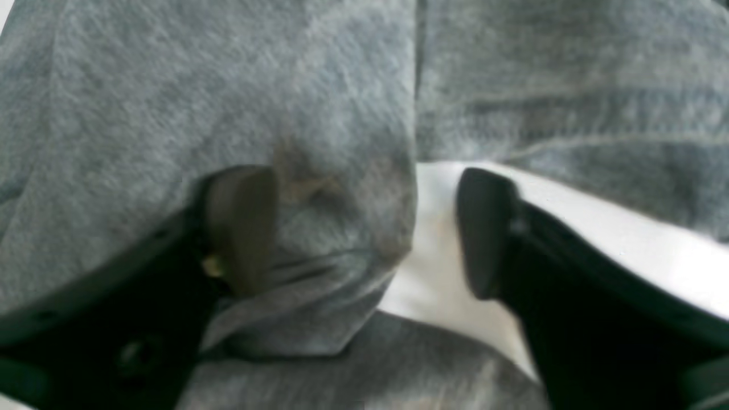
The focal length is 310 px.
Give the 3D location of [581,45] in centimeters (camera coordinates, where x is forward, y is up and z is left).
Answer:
(10.2, 5.3, -7.2)

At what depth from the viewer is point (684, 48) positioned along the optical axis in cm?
9.3

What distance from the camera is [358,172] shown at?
0.099 m

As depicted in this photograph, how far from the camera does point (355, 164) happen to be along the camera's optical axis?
0.099 metres

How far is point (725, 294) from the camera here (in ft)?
0.293

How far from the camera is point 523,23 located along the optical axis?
0.110 meters

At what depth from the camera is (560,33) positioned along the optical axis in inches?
4.14

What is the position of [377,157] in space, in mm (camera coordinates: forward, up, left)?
(99, 15, -4)

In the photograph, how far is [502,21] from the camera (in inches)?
4.41

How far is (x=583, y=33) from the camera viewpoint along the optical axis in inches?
4.01

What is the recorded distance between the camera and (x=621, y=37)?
3.86 inches
